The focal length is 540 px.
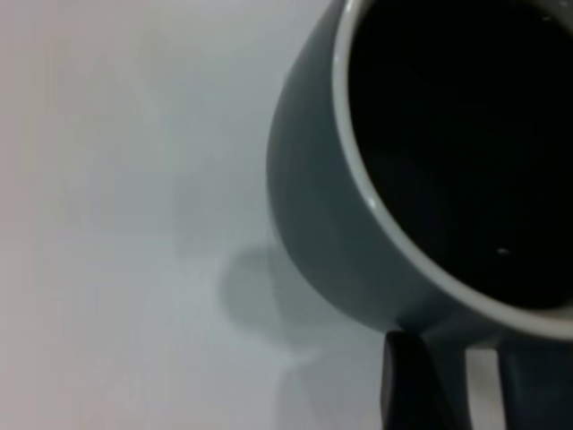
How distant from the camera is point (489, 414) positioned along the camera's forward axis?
0.633 feet

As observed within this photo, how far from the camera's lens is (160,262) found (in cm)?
18.8

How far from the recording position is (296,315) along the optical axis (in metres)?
0.192

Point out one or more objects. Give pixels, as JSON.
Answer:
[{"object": "cup", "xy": [339, 225]}]

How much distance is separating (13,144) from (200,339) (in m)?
0.091

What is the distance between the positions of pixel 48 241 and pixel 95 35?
2.91 inches

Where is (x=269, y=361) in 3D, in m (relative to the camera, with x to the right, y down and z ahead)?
(-0.004, 0.049, 0.189)

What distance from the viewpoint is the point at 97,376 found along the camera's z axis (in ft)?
0.597

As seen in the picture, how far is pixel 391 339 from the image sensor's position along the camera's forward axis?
0.389 ft

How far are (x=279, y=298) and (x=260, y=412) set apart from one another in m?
0.039

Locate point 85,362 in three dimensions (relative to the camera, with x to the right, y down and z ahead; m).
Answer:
(-0.065, 0.047, 0.182)

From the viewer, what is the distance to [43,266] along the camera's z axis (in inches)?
7.23

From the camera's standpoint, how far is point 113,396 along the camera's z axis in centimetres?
18.2

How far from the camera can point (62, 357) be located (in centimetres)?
18.1

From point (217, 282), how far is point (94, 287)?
41 mm
